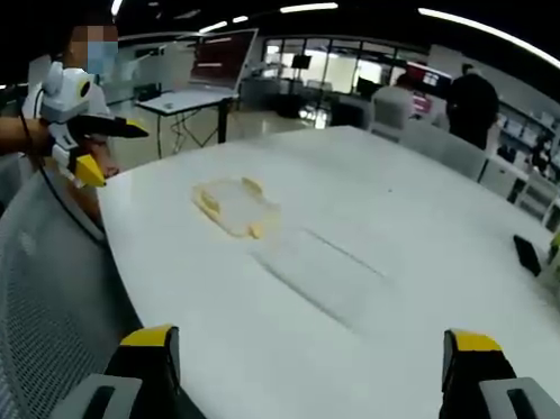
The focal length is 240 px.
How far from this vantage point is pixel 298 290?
11.32 inches

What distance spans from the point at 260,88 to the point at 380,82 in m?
2.496

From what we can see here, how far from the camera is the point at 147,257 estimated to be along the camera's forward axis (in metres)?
0.307

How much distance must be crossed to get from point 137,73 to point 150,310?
5.801 meters

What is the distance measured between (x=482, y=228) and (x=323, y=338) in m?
0.556

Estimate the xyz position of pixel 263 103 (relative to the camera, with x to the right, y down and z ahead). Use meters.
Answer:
(-0.389, -2.264, 4.760)

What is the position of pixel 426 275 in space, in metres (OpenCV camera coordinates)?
(0.234, 0.104, 0.319)

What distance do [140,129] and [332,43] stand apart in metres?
5.415

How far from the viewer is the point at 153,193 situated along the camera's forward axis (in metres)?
0.454

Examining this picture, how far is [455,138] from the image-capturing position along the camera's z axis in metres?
0.889

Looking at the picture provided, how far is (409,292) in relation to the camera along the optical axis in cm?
29.0

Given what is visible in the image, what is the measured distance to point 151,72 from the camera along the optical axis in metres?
4.118

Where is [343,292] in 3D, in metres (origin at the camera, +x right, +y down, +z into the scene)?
(0.081, 0.108, 0.288)

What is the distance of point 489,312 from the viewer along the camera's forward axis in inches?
9.67

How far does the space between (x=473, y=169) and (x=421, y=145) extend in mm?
296

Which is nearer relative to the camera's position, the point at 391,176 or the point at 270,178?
the point at 270,178

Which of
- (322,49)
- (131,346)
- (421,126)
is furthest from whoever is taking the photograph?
(322,49)

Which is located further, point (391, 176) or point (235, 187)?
point (391, 176)

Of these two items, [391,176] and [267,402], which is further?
[391,176]

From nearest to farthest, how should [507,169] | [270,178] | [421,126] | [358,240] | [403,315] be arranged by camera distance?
[403,315] → [358,240] → [270,178] → [421,126] → [507,169]

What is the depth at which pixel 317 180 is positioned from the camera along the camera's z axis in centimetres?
56.2

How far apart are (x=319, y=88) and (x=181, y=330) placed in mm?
5294

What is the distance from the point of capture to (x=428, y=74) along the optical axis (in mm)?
2507
